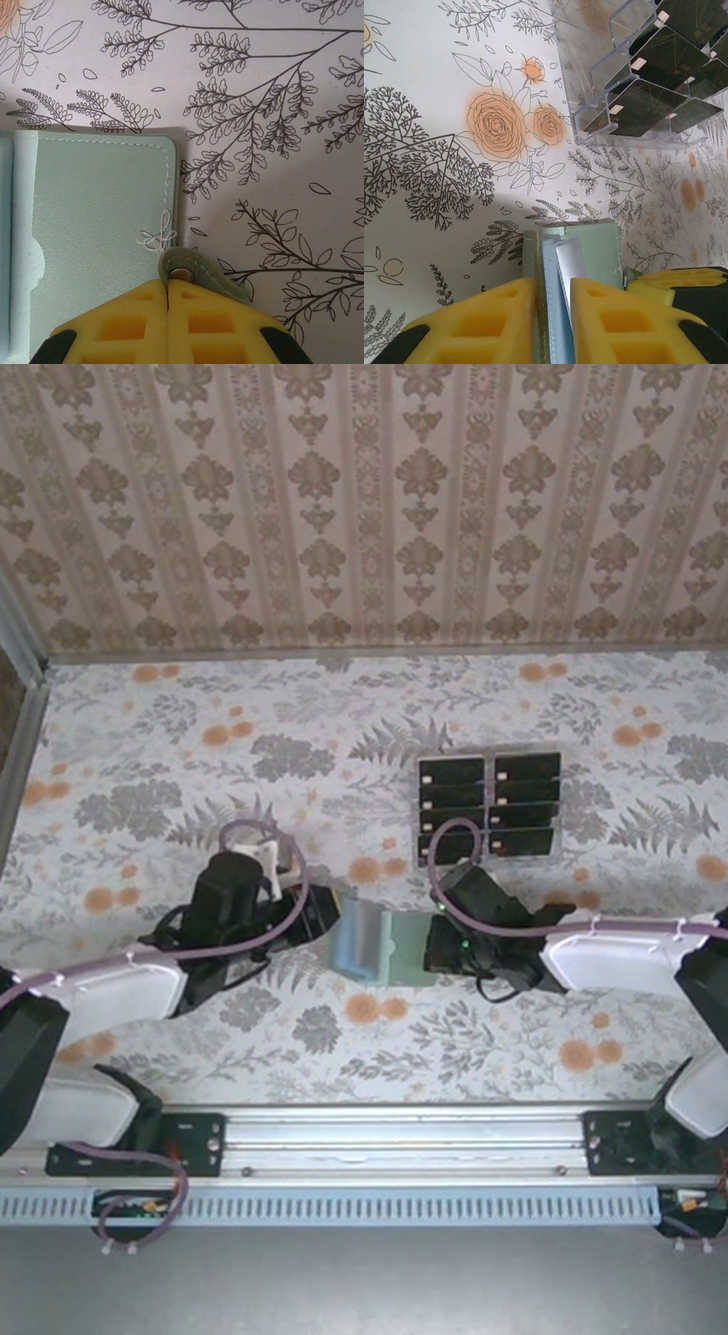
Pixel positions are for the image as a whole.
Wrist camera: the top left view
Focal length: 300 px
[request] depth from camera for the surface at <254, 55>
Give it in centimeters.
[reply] 8.8
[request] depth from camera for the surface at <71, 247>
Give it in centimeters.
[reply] 10.6
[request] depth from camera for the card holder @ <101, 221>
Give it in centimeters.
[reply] 10.2
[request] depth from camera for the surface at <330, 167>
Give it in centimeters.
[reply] 8.3
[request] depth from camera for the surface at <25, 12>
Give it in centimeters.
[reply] 11.8
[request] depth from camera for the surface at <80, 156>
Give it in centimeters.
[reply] 10.4
